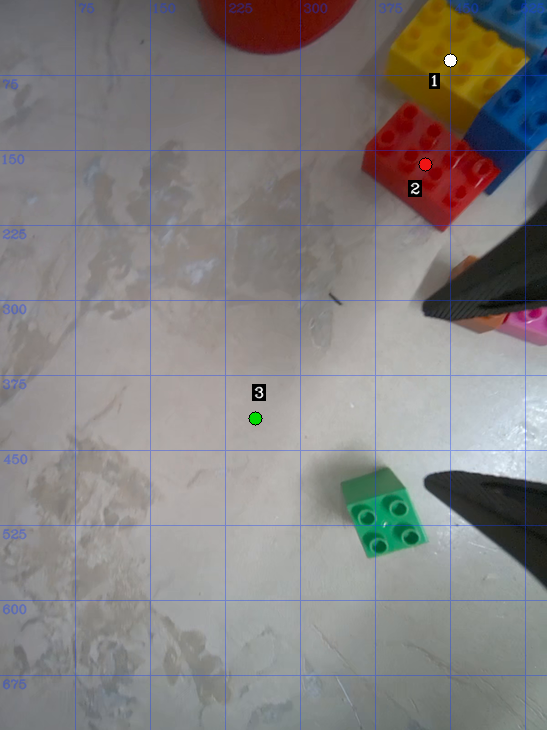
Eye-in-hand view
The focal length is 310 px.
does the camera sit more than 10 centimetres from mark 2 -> Yes.
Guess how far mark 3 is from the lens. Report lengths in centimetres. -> 21.2
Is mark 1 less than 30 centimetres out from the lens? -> Yes.
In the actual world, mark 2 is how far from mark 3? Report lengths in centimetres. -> 17.8
